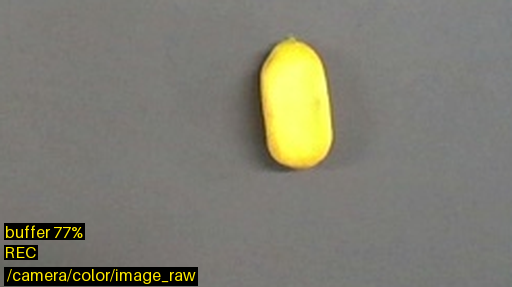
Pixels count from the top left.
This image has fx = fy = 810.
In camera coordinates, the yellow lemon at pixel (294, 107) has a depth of 52.7 centimeters.
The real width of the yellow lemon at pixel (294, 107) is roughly 4.5 centimeters.
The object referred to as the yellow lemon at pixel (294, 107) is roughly 9.0 centimeters long.
